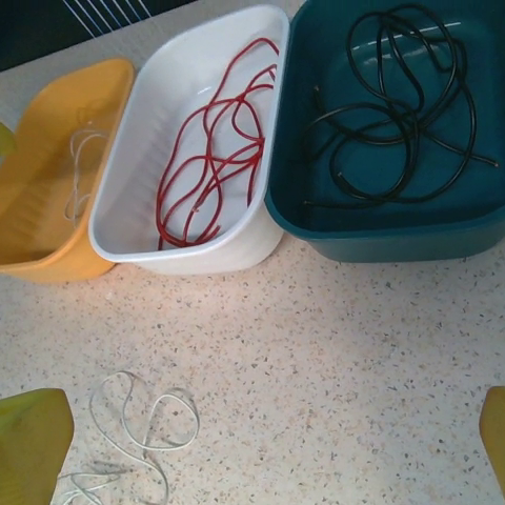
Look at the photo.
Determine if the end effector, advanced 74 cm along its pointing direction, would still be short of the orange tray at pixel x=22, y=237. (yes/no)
no

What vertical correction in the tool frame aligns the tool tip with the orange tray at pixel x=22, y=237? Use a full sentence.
In the gripper's own frame, the vertical correction needed to align with the orange tray at pixel x=22, y=237 is 10.6 cm down.

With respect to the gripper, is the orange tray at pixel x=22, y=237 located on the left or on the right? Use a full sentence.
The orange tray at pixel x=22, y=237 lies to the gripper's left.

